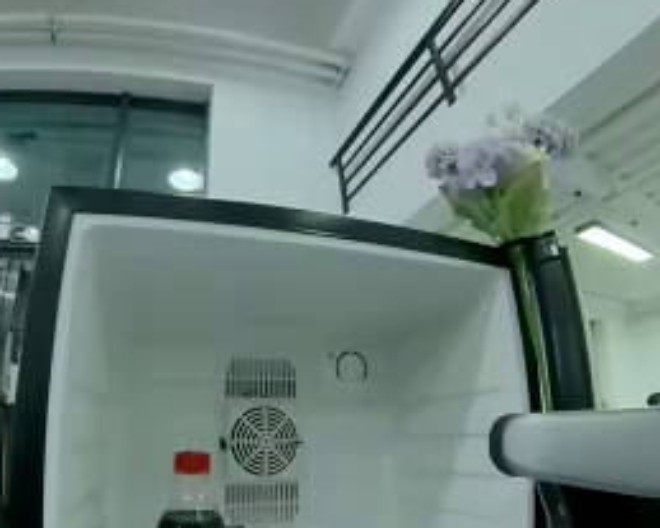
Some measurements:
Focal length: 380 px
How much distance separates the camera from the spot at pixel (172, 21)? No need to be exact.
3.3 metres
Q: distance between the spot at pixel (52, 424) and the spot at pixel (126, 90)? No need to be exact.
4.3 metres
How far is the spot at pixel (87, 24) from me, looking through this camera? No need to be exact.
2.9 metres
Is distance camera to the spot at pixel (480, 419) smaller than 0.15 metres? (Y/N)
N
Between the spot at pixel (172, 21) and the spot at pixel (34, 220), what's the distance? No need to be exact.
2.3 metres
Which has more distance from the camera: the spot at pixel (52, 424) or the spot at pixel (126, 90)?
the spot at pixel (126, 90)
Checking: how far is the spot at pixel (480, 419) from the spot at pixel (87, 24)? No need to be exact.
4.2 metres
